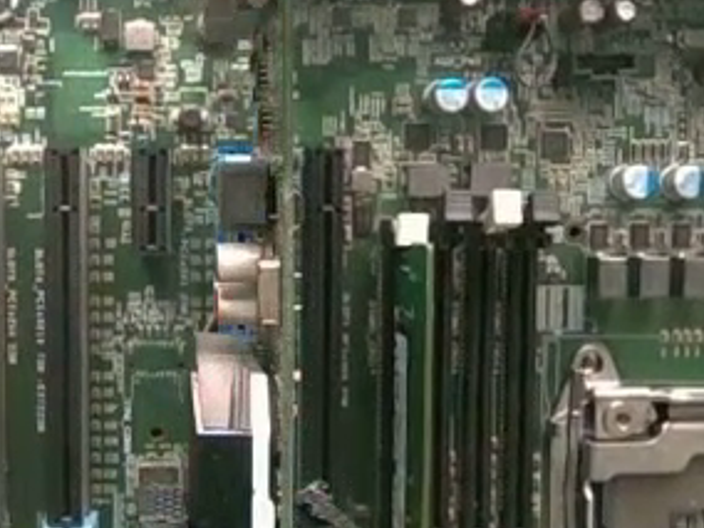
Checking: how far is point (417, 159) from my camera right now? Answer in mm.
242 mm
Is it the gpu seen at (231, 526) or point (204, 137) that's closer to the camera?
the gpu seen at (231, 526)
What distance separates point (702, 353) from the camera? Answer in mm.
258 mm
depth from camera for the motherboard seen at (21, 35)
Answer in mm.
223 mm
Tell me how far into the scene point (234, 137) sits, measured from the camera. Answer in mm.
234 mm
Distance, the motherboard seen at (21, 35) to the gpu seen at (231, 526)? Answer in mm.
149 mm
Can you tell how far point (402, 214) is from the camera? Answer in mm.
223 mm
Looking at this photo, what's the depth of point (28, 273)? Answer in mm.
228 mm
